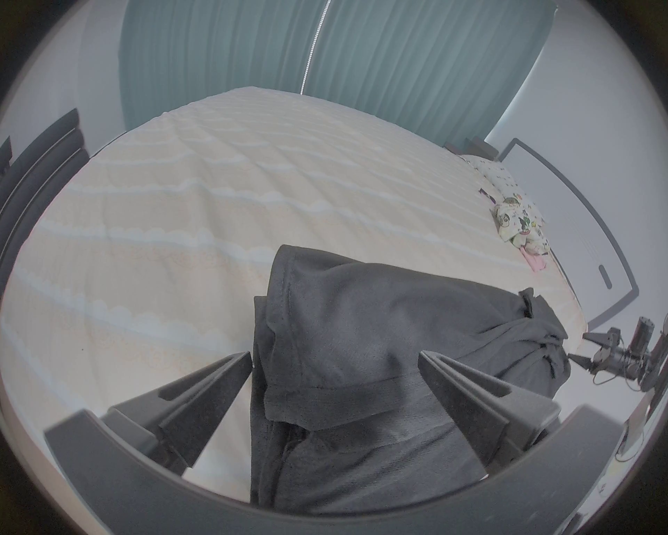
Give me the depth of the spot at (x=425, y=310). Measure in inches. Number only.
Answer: 5.9
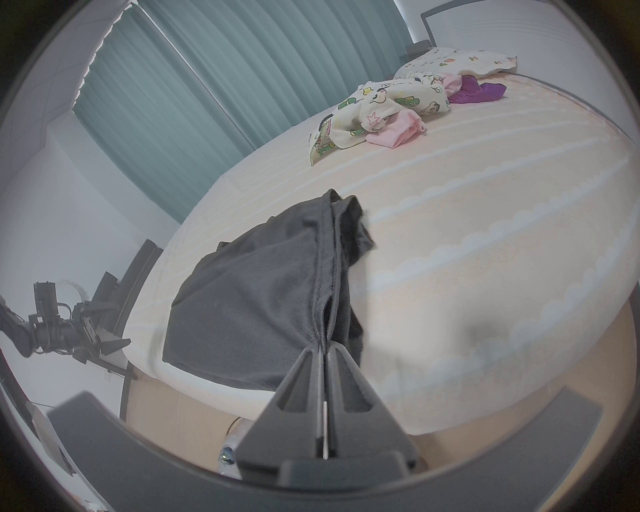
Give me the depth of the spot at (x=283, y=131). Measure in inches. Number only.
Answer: 52.4
